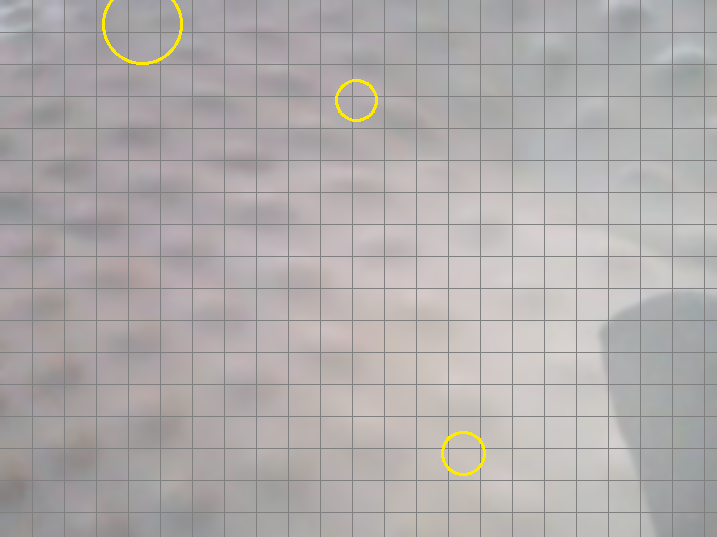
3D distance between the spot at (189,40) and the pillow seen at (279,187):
0.060m
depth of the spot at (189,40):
0.223m
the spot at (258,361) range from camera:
0.159m
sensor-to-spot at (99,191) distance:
0.194m
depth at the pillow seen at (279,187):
0.185m
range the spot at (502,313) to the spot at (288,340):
0.036m
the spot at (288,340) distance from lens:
0.161m
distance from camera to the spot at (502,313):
0.159m
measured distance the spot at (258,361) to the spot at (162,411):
0.019m
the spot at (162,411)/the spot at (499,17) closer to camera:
The spot at (162,411)
